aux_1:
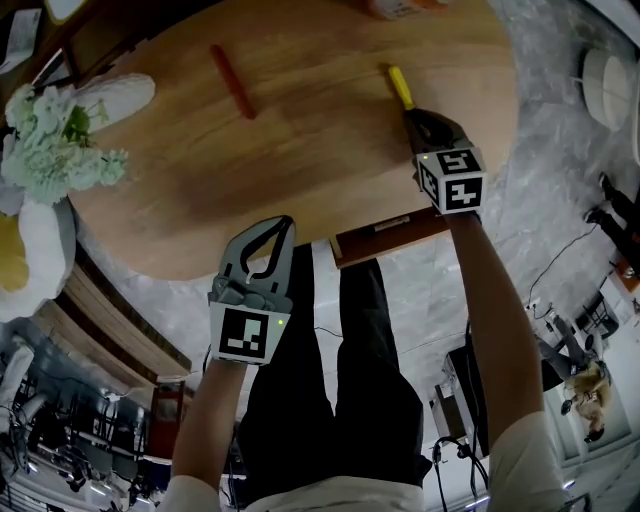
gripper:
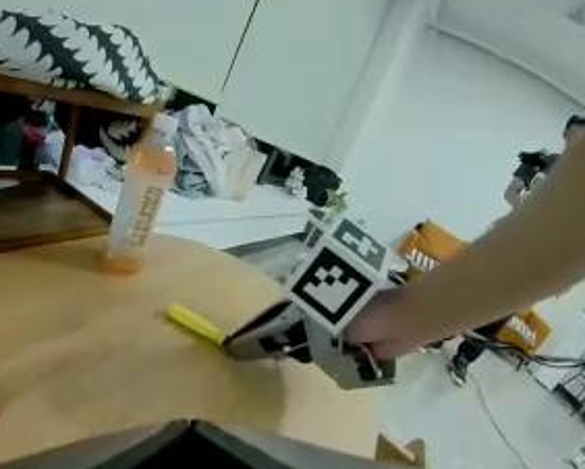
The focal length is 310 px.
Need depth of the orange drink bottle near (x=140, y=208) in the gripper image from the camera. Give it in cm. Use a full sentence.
The orange drink bottle near (x=140, y=208) in the gripper image has a depth from the camera of 37 cm.

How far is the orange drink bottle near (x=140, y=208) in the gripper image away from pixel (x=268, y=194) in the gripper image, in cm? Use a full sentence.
As the crow flies, the orange drink bottle near (x=140, y=208) in the gripper image to pixel (x=268, y=194) in the gripper image is 176 cm.

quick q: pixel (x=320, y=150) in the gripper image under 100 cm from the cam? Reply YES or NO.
NO.

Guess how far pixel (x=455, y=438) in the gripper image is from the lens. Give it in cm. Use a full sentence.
The distance between the lens and pixel (x=455, y=438) in the gripper image is 130 cm.

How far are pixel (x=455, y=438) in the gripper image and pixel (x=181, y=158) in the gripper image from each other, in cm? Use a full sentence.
distance from pixel (x=455, y=438) in the gripper image to pixel (x=181, y=158) in the gripper image is roughly 173 cm

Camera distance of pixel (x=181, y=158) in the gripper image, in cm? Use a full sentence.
As far as I can tell, pixel (x=181, y=158) in the gripper image is 115 cm from the camera.

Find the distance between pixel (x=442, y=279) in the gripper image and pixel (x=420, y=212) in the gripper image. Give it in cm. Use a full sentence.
Measured in 3D, the distance from pixel (x=442, y=279) in the gripper image to pixel (x=420, y=212) in the gripper image is 383 cm.

